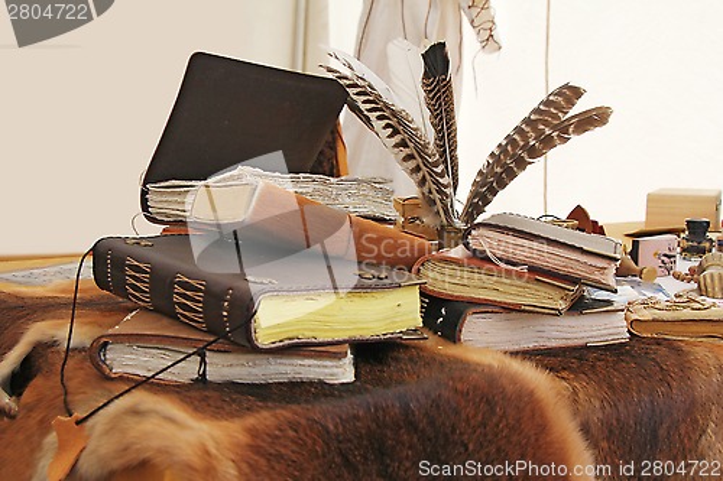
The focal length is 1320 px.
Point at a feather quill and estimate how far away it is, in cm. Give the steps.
Pixel: (396, 135)
Edge pixels: (336, 52), (454, 221)
Size in the image = √((454 - 336)² + (221 - 52)²) = 206 px
True size ≈ 22.9 cm
Distance from the camera = focal length × true size / size in the image = 1320 × 22.9 / 206 = 146.7 cm
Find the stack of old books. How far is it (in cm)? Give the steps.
Pixel: (522, 286)
Edge pixels: (424, 285), (615, 288)
Size in the image = √((615 - 424)² + (288 - 285)²) = 191 px
True size ≈ 19.2 cm
Distance from the camera = focal length × true size / size in the image = 1320 × 19.2 / 191 = 132.7 cm
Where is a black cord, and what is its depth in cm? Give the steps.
Pixel: (70, 332)
Edge pixels: (68, 416), (88, 249)
Size in the image = √((88 - 68)² + (416 - 249)²) = 168 px
True size ≈ 16.3 cm
Distance from the camera = focal length × true size / size in the image = 1320 × 16.3 / 168 = 128.1 cm
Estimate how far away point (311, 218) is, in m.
1.287
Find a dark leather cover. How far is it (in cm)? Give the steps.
Pixel: (229, 280)
Edge pixels: (93, 269), (417, 283)
Size in the image = √((417 - 93)² + (283 - 269)²) = 324 px
True size ≈ 30.5 cm
Distance from the camera = focal length × true size / size in the image = 1320 × 30.5 / 324 = 124.3 cm
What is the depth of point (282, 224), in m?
1.281
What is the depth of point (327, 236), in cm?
131.4
